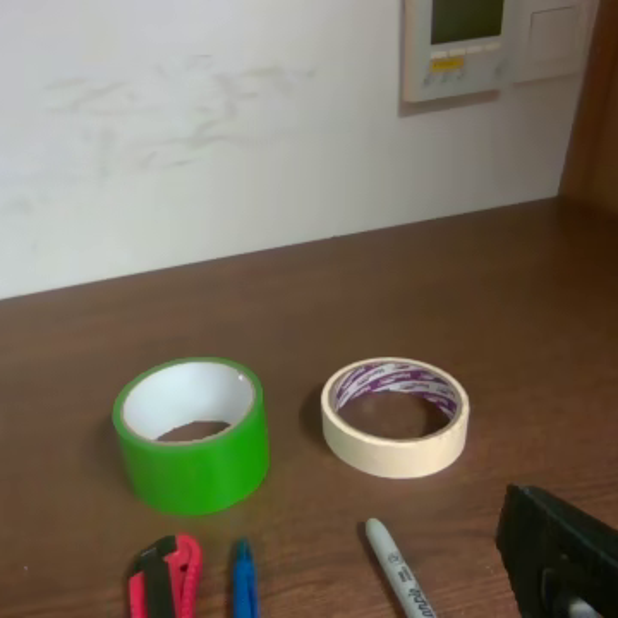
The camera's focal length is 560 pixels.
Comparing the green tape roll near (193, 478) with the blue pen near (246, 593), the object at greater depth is the green tape roll.
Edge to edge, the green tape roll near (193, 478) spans 8.2 centimeters.
